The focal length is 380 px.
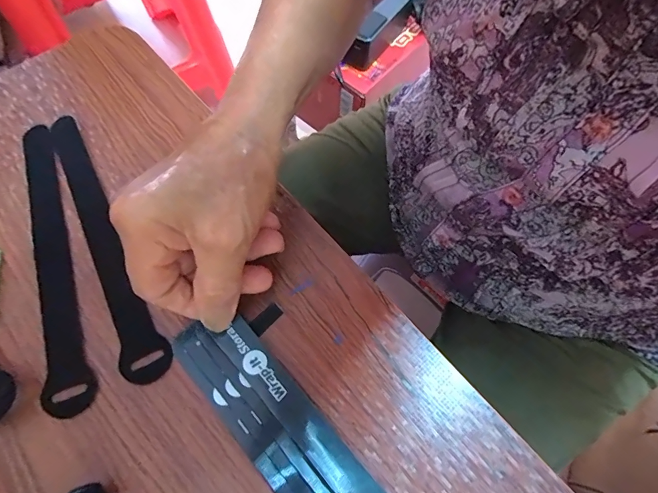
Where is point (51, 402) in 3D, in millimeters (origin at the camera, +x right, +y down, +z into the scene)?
(-149, 84, 207)

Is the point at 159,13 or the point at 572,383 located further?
the point at 159,13

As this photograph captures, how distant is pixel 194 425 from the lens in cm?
20.3

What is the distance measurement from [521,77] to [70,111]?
1.002 ft

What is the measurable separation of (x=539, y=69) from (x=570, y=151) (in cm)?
4.4

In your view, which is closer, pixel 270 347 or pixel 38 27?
pixel 270 347

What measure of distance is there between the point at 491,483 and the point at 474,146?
19.0cm

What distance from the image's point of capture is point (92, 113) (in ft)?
0.936

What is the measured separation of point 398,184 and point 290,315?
0.182 metres

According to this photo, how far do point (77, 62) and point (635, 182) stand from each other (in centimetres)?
37.7

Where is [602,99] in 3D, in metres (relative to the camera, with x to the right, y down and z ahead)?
(0.128, -0.068, 0.179)

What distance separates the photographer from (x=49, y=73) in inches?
11.71

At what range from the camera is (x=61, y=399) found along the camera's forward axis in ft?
0.684

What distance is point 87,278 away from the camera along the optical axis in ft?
0.771

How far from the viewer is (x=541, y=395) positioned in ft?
1.009

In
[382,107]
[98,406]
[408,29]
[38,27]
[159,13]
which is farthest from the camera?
[159,13]

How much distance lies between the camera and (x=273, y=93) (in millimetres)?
197

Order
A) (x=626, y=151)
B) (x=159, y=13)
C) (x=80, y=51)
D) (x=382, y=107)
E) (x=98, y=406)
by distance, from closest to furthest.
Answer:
(x=626, y=151)
(x=98, y=406)
(x=80, y=51)
(x=382, y=107)
(x=159, y=13)

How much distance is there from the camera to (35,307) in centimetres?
22.6

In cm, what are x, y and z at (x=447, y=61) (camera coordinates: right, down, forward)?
(7.1, -11.0, 22.9)

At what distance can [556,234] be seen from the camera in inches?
9.36

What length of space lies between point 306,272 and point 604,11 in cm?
18.7

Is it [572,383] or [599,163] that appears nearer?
[599,163]
